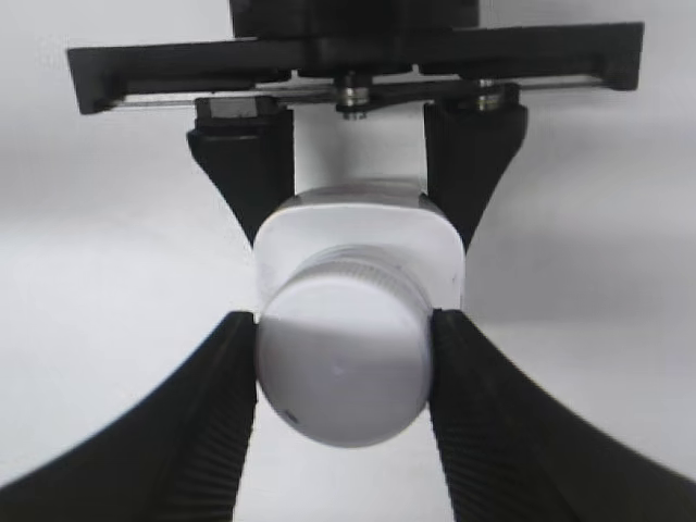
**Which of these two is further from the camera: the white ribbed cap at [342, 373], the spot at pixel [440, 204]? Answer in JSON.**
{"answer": "spot at pixel [440, 204]"}

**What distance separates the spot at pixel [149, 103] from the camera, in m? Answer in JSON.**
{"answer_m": 0.161}

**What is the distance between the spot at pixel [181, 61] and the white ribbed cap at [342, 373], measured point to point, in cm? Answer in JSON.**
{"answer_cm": 9.3}

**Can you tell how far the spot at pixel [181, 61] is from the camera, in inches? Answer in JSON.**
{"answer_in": 5.7}

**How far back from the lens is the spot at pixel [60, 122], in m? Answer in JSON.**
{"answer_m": 0.239}

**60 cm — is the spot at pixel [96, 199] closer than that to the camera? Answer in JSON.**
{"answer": true}

